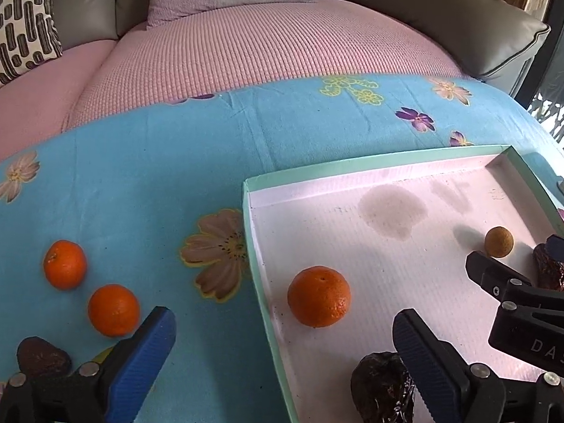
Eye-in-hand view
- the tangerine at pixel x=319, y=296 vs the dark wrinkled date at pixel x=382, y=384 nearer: dark wrinkled date
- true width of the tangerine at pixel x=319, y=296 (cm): 3.4
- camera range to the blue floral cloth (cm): 22.8
